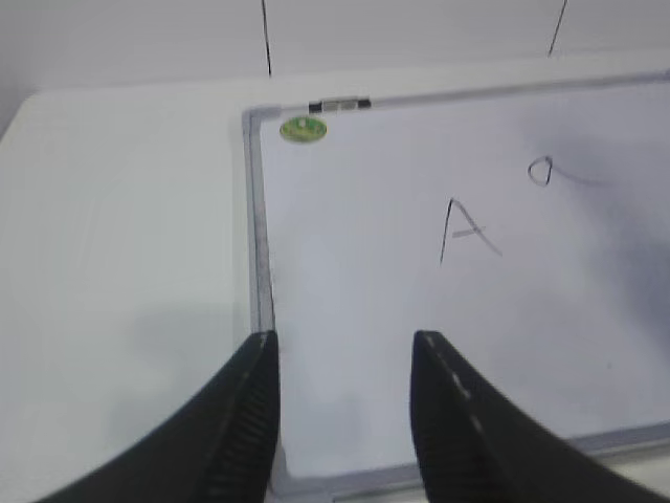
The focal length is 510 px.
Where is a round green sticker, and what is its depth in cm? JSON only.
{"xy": [300, 130], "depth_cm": 59.6}
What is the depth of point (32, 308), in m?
0.42
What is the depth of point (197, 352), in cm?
39.3
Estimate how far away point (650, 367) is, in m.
0.37
